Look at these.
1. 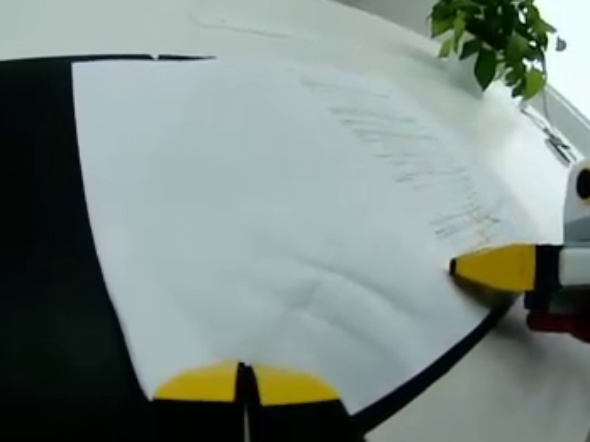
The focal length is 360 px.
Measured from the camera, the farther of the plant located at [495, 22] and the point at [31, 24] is the plant located at [495, 22].
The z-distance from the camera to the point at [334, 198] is 212 mm.
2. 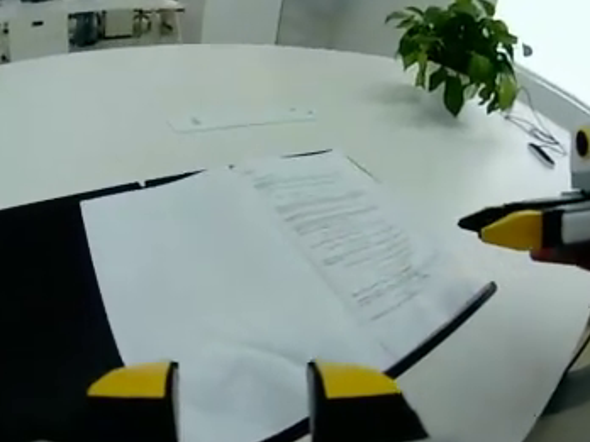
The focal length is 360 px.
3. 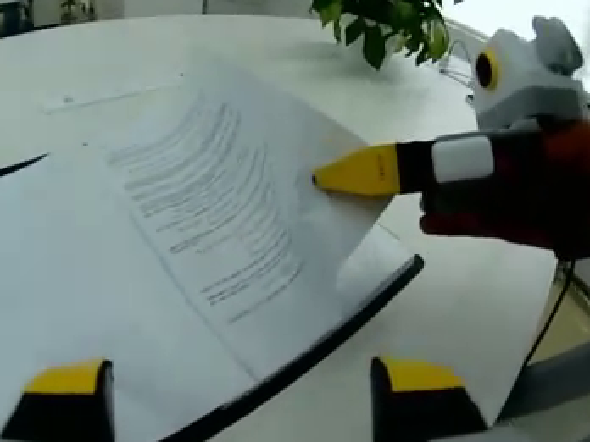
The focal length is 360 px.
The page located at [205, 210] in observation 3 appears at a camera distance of 291 mm.
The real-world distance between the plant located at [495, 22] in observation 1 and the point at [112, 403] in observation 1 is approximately 952 mm.
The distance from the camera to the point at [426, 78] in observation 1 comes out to 630 mm.
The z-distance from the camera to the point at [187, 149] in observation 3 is 350 mm.
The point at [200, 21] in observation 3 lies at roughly 953 mm from the camera.
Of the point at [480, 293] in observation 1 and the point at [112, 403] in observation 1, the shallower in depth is the point at [112, 403] in observation 1.
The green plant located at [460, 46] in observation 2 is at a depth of 754 mm.
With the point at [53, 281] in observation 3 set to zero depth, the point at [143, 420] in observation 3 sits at -47 mm.
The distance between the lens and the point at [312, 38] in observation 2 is 3225 mm.
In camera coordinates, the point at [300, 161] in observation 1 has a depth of 227 mm.
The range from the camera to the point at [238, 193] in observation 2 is 398 mm.
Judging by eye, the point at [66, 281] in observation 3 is 207 mm from the camera.
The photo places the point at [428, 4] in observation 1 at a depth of 2286 mm.
